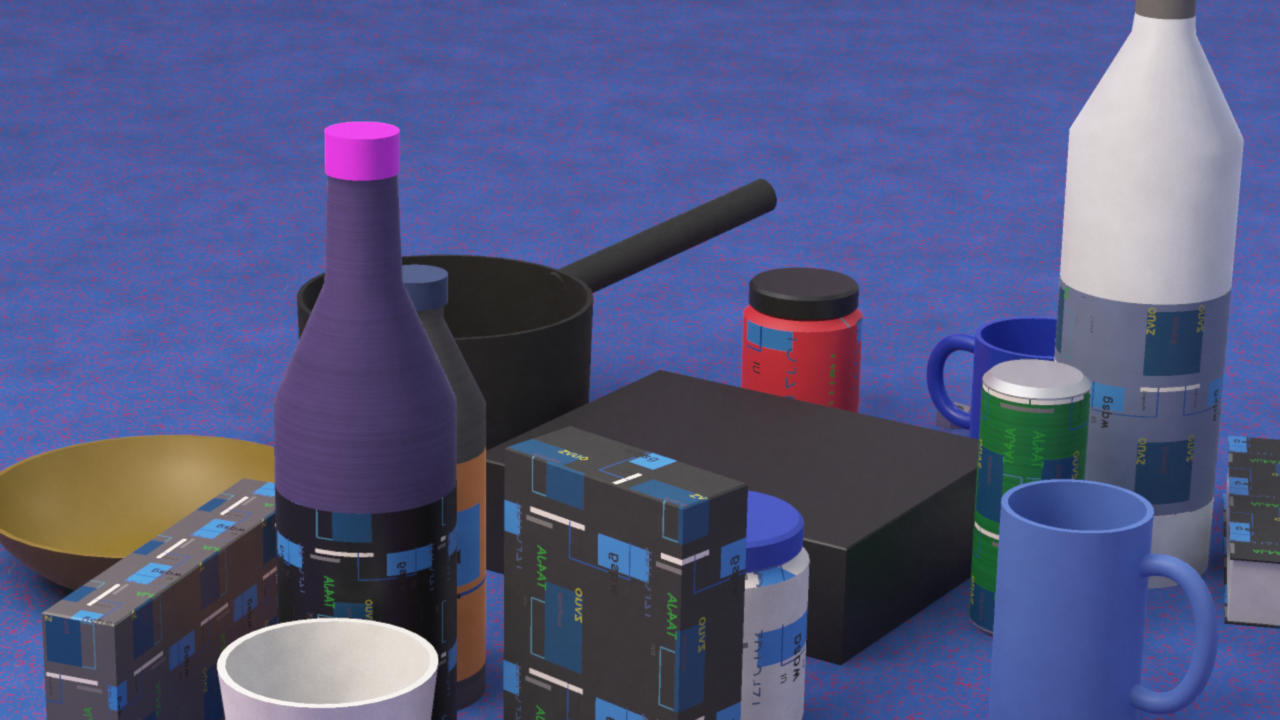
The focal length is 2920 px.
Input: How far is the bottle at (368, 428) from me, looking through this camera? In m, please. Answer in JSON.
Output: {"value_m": 1.18}
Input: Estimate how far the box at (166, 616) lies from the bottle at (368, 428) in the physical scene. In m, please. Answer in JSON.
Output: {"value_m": 0.16}
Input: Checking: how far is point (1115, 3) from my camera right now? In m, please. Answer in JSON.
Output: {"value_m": 3.06}
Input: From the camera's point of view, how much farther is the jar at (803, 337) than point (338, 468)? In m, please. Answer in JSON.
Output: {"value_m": 0.50}
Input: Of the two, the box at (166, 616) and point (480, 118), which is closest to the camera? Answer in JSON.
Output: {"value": "box at (166, 616)"}
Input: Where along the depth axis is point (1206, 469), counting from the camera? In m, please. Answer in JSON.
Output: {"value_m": 1.52}
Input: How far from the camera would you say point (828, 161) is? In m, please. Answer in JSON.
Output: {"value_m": 2.39}
